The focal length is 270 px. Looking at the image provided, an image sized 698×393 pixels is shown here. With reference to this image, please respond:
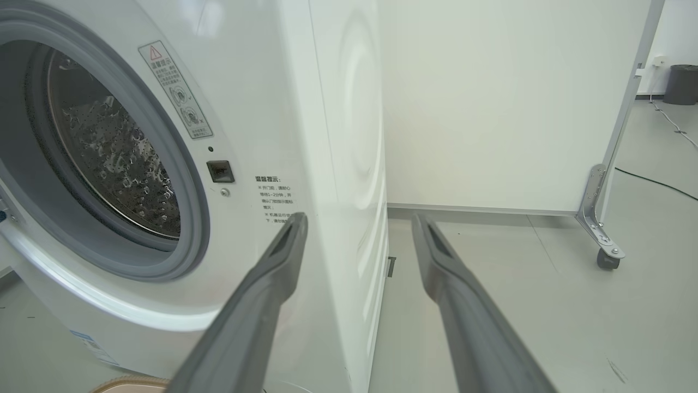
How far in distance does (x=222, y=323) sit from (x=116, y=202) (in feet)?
1.83

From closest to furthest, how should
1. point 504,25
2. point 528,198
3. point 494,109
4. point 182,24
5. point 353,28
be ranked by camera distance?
point 182,24, point 353,28, point 504,25, point 494,109, point 528,198

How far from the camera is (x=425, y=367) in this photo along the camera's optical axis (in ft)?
1.79

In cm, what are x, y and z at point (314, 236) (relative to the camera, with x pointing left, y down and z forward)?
(2.8, 2.0, 24.3)

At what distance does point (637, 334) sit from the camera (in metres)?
0.54

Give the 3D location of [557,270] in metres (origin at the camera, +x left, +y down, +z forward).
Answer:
(-0.587, 0.155, 0.724)

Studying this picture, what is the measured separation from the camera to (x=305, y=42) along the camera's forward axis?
19.4 centimetres

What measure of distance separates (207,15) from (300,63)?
2.61 inches

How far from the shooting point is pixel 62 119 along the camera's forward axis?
0.40 metres

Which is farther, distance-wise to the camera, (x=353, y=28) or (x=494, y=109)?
(x=494, y=109)

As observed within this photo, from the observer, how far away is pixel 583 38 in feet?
1.96

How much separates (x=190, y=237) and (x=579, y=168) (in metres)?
0.96

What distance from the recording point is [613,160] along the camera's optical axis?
27.92 inches

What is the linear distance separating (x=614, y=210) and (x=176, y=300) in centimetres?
133.5

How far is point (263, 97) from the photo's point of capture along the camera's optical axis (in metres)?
0.19

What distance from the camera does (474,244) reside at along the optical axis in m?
0.85

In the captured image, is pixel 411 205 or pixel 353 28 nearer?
pixel 353 28

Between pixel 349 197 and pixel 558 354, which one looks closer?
pixel 349 197

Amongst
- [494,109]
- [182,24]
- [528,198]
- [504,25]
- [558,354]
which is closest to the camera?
[182,24]

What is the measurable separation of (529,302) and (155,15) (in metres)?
0.83

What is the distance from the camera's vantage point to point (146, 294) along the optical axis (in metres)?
0.41

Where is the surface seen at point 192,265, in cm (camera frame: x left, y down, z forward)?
(19.2, 6.4, 33.6)

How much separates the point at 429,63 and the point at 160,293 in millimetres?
777
